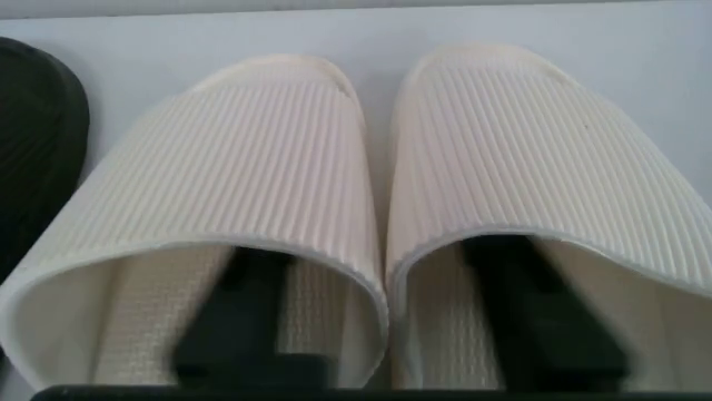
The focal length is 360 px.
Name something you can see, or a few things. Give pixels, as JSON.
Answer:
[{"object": "white slippers", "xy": [278, 156]}]

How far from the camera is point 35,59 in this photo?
0.19m
